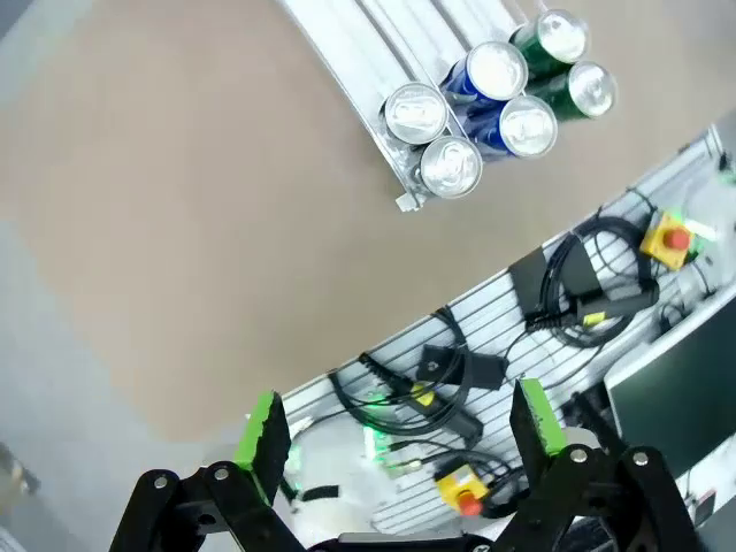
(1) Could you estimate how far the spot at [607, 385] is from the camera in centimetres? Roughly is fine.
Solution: 64cm
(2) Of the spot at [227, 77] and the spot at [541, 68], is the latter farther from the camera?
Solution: no
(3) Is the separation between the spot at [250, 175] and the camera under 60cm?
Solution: yes
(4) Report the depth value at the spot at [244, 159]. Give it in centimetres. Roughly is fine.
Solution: 45cm
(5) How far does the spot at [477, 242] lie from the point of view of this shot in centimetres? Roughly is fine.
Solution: 48cm
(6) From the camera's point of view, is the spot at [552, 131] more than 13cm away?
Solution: yes
